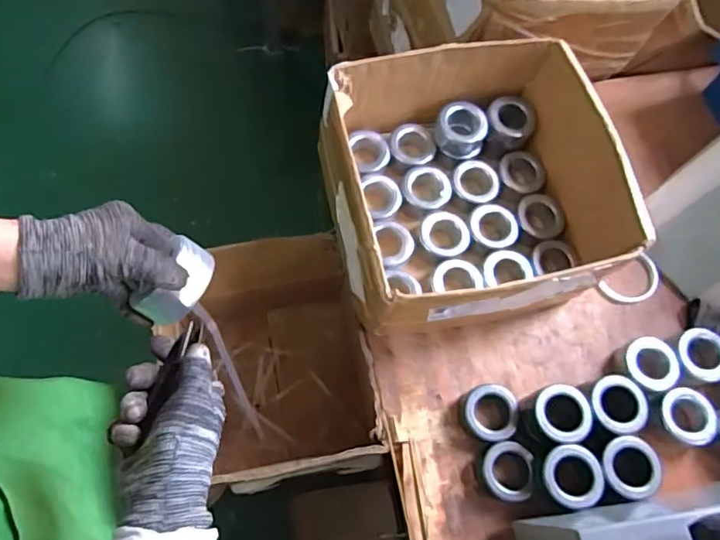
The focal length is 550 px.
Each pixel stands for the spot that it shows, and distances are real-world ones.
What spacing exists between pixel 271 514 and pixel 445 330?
72.4 centimetres

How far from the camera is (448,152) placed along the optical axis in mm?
812

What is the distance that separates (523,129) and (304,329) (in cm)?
51.2

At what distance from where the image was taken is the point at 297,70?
5.463ft

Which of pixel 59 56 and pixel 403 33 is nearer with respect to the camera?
pixel 403 33

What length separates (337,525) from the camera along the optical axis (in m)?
1.21

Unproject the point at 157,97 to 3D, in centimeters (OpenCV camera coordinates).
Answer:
(-66.6, -56.8, 175.8)

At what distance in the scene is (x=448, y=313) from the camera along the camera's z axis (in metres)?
0.65

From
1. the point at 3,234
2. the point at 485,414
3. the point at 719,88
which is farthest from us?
the point at 719,88

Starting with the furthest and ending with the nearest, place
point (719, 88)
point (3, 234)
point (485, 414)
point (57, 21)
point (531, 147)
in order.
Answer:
point (57, 21), point (719, 88), point (531, 147), point (485, 414), point (3, 234)

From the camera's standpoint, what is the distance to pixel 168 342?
1.370ft

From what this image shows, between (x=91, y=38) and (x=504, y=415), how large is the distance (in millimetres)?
1727

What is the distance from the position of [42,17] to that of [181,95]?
0.51 metres

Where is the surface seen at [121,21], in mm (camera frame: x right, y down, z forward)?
(-760, -792, 1694)

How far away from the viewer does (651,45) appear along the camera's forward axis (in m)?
0.91

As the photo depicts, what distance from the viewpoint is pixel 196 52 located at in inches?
67.16

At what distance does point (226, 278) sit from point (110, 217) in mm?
459

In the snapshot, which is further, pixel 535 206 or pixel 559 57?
pixel 535 206

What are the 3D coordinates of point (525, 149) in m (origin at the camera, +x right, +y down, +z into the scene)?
(0.238, -0.175, 0.822)

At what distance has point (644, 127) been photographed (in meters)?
0.93

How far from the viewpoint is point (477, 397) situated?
0.71 meters

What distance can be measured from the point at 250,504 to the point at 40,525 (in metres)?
0.87

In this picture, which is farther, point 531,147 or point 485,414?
point 531,147
